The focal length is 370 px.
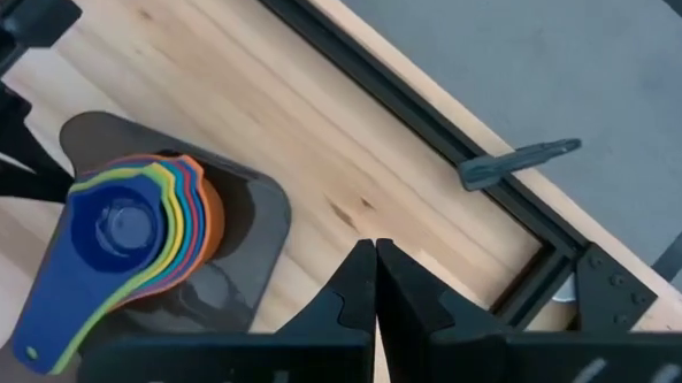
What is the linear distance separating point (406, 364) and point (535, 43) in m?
1.244

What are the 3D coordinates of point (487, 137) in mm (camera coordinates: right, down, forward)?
(113, -42, 286)

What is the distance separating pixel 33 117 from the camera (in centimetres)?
28.7

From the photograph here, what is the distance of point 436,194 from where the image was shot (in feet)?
0.941

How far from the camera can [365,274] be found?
0.081 metres

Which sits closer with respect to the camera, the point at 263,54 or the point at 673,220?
the point at 263,54

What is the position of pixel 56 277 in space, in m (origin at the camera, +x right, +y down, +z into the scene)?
(-0.165, 0.050, 0.214)

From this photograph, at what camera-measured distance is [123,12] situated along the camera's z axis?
0.289 metres

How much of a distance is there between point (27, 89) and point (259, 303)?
0.247 meters

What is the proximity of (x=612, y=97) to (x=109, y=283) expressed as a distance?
51.32 inches

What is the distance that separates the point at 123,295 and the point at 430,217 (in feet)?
0.697

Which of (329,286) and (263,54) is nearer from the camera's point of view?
(329,286)

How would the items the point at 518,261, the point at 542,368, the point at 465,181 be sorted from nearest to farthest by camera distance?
1. the point at 542,368
2. the point at 465,181
3. the point at 518,261

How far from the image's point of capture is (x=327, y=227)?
0.940 feet

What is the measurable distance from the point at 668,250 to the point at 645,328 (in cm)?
105.7

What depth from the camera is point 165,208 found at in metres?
0.217

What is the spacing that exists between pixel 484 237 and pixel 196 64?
261mm

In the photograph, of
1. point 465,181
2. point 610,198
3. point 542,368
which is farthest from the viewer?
point 610,198

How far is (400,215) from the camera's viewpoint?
0.287 meters

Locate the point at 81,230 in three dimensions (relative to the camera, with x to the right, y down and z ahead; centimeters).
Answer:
(-15.2, 2.3, 21.6)

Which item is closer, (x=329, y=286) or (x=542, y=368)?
(x=542, y=368)

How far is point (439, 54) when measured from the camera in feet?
3.535

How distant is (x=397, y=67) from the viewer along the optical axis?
282mm
